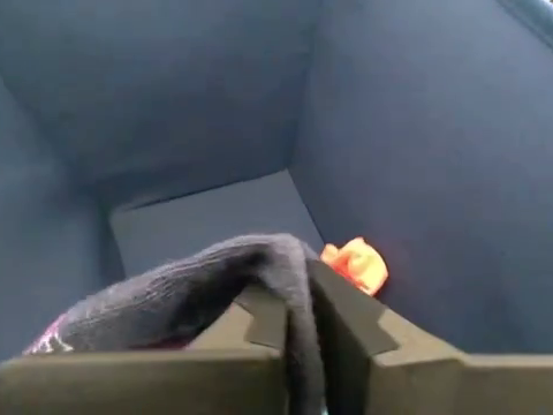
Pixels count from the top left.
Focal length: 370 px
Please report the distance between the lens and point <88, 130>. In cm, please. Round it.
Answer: about 29 cm
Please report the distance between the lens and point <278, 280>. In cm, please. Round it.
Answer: about 8 cm
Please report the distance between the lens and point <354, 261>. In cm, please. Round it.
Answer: about 30 cm
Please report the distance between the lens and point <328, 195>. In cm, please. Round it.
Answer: about 34 cm
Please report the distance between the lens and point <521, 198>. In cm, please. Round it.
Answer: about 17 cm
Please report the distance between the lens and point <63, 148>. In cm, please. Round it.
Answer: about 29 cm
